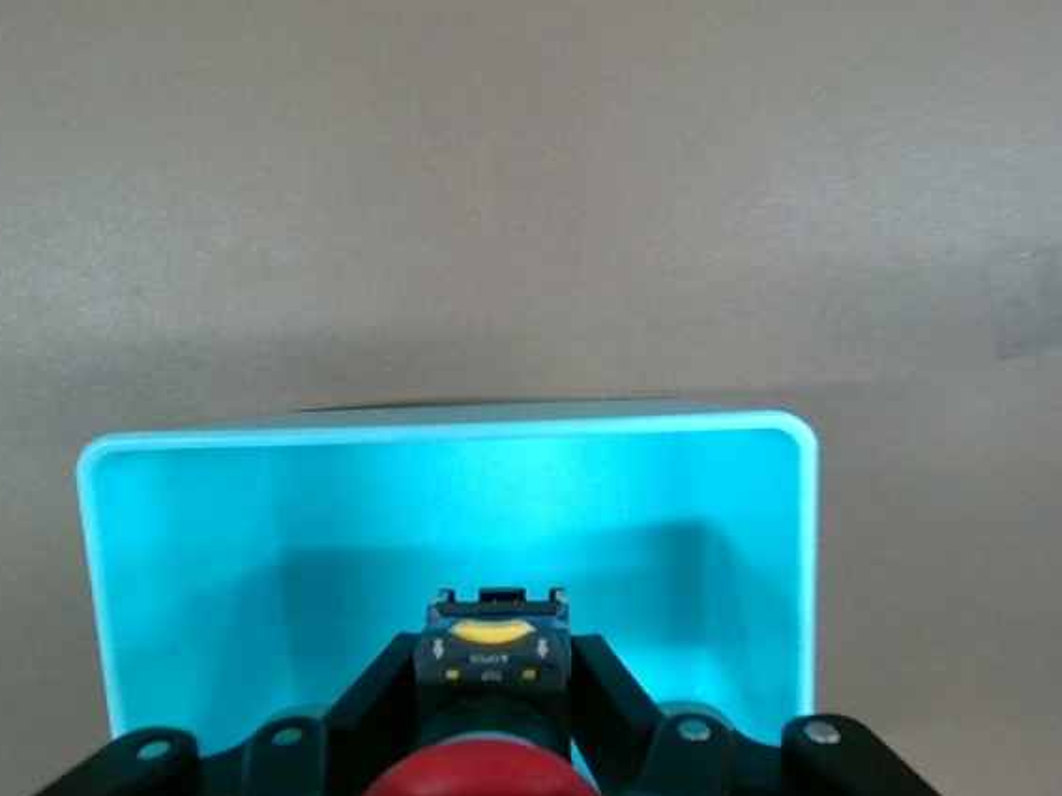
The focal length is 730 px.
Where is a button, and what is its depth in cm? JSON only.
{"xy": [472, 630], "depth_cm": 13.1}
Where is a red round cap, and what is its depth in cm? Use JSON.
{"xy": [480, 787], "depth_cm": 9.4}
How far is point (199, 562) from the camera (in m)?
0.172
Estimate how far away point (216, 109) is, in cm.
19.7
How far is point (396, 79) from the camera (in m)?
0.196
